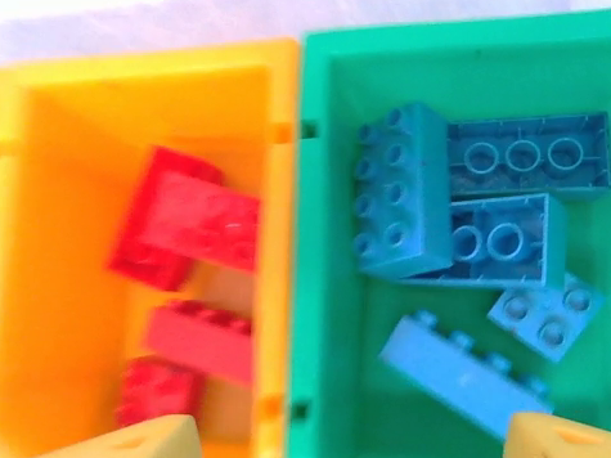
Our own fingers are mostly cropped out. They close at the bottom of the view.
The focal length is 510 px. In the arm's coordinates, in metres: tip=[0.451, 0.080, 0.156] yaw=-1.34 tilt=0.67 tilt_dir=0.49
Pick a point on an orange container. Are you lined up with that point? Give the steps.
Orange container: at (46, 326)
Spot straight below the gripper: (412, 384)
Gap right in the image ≈ -0.142 m
Gap up in the image ≈ 0.027 m
Image right, in the arm's axes = (cos(yaw), sin(yaw)) = (cos(-1.34), sin(-1.34)) = (0.229, -0.973)
Image up, in the arm's axes = (-sin(yaw), cos(yaw)) = (0.973, 0.229)
Move = gap right × image right + gap up × image up = -0.142 × (0.229, -0.973) + 0.027 × (0.973, 0.229) = (-0.006, 0.144) m
New position = tip + move = (0.451, 0.080) + (-0.006, 0.144) = (0.445, 0.224) m
Distance to move = √((-0.006)² + 0.144²) = 0.144 m
Lined up (within 0.02 m)? 0.144 ≥ 0.02, so no
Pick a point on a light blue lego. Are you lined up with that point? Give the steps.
Light blue lego: at (401, 176)
Spot straight below the gripper: (412, 384)
Gap right in the image ≈ 0.003 m
Gap up in the image ≈ 0.079 m
Image right, in the arm's axes = (cos(yaw), sin(yaw)) = (cos(-1.34), sin(-1.34)) = (0.229, -0.973)
Image up, in the arm's axes = (-sin(yaw), cos(yaw)) = (0.973, 0.229)
Move = gap right × image right + gap up × image up = 0.003 × (0.229, -0.973) + 0.079 × (0.973, 0.229) = (0.078, 0.015) m
New position = tip + move = (0.451, 0.080) + (0.078, 0.015) = (0.529, 0.095) m
Distance to move = √(0.078² + 0.015²) = 0.079 m
Lined up (within 0.02 m)? 0.079 ≥ 0.02, so no
